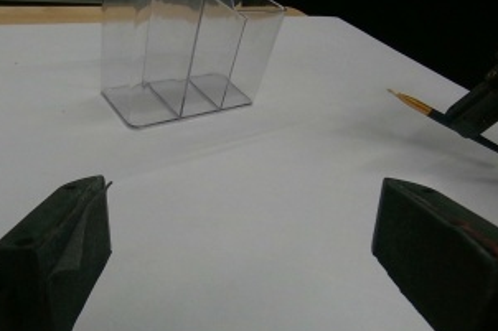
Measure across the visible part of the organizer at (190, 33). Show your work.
True size ≈ 13.1 cm
Edges: (103, 55), (267, 55)
Size in the image = 267 − 103 = 164 px
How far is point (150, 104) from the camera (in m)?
0.26
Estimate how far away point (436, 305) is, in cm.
7.5
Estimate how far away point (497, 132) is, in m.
0.41
